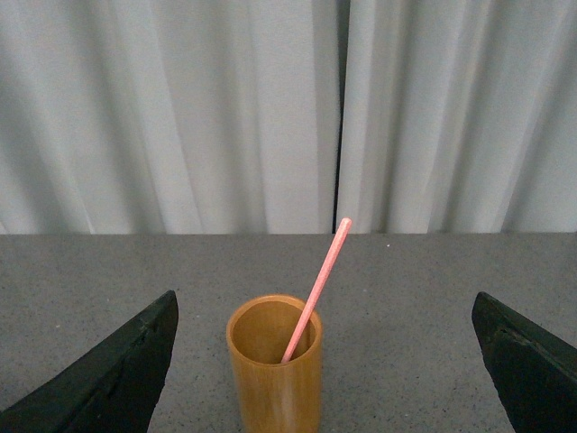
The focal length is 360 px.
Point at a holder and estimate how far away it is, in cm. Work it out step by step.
Position in the image: (274, 370)
Edge pixels: (231, 363), (320, 363)
Apparent size = 320 − 231 = 89 px
Physical size ≈ 7.3 cm
Distance from the camera = focal length × physical size ÷ apparent size = 360 × 7.3 ÷ 89 = 29.5 cm
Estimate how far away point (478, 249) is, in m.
0.62
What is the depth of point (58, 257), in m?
0.63
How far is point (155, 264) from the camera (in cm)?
60.1
